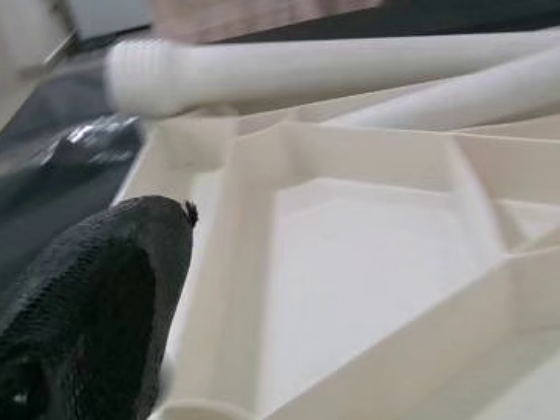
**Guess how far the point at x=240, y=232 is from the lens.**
11.7 inches.

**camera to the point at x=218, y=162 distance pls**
14.1 inches.

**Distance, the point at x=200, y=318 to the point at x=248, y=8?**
44.5 inches.

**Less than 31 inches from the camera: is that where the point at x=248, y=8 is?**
No.

